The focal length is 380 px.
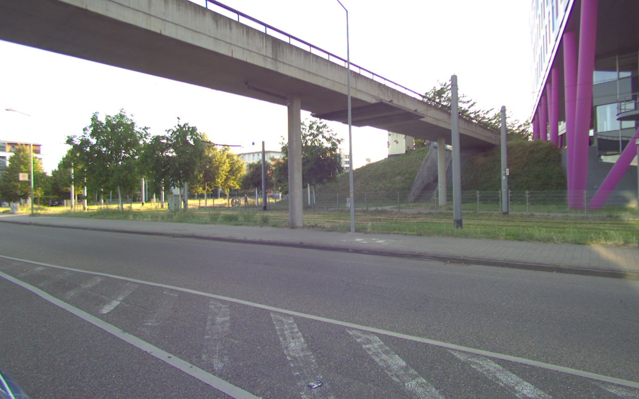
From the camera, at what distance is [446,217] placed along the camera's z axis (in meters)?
23.6

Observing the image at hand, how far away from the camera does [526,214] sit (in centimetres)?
2258

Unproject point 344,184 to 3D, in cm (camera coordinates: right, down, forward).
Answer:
(293, -173, 4467)

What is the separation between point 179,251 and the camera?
10819mm

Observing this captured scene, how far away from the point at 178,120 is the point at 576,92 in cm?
2587

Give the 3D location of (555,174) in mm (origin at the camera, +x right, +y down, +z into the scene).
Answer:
(19226, -1972, 31939)

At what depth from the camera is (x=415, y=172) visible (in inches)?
1630

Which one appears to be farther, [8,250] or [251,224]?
[251,224]

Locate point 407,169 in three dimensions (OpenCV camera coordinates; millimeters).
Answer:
(9717, -3289, 42595)

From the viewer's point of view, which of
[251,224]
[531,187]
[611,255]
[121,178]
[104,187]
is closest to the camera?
[611,255]

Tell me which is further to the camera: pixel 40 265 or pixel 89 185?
pixel 89 185

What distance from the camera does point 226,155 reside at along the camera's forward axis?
179ft

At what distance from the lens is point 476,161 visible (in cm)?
3826

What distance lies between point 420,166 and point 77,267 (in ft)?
124

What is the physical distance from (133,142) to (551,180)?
32756 mm

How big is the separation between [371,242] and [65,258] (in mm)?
8416

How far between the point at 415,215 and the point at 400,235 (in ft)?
40.5

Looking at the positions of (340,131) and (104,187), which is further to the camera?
(340,131)

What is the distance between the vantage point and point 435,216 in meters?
23.9

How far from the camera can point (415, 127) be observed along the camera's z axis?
2714cm

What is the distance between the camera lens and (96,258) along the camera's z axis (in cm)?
957

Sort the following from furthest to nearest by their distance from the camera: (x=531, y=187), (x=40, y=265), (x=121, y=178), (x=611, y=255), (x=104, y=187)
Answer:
1. (x=531, y=187)
2. (x=104, y=187)
3. (x=121, y=178)
4. (x=611, y=255)
5. (x=40, y=265)

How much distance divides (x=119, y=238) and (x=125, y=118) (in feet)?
56.6
